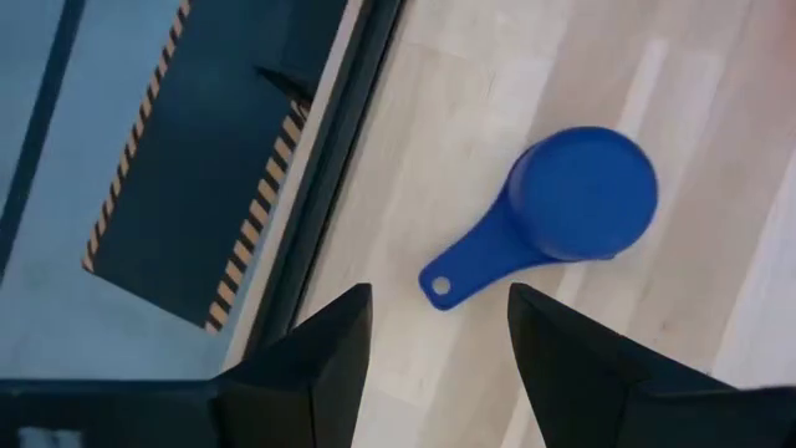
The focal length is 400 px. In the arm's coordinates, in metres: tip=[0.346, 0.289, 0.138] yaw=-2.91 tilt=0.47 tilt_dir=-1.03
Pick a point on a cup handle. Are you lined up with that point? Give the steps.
Cup handle: pixel (467, 264)
Where the gripper would land: (453, 280)
Error right in the image ≈ 0.009 m
Error up in the image ≈ 0.010 m
Image right, in the arm's axes = (cos(yaw), sin(yaw)) = (cos(-2.91), sin(-2.91)) = (-0.973, -0.230)
Image up, in the arm's axes = (-sin(yaw), cos(yaw)) = (0.230, -0.973)
Move = error right × image right + error up × image up = 0.009 × (-0.973, -0.230) + 0.010 × (0.230, -0.973) = (-0.006, -0.012) m
New position = tip + move = (0.346, 0.289) + (-0.006, -0.012) = (0.340, 0.277) m
Length of the move = √((-0.006)² + (-0.012)²) = 0.013 m
Lined up (within 0.02 m)? 0.013 < 0.02, so yes
